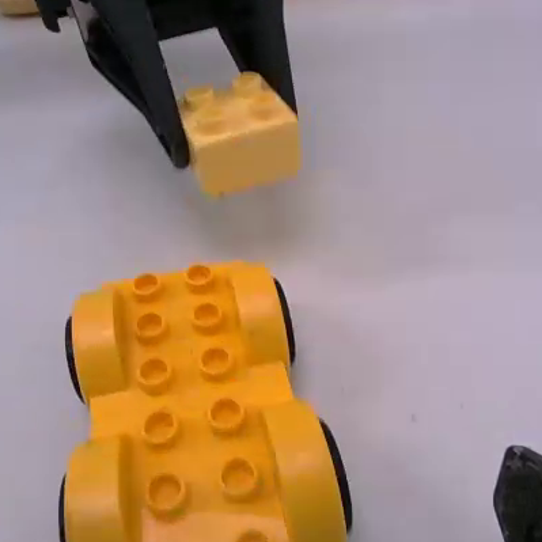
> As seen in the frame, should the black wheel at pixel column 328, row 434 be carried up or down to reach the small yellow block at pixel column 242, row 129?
Up
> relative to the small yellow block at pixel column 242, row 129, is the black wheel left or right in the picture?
Right
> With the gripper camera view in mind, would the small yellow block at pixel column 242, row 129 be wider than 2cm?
Yes
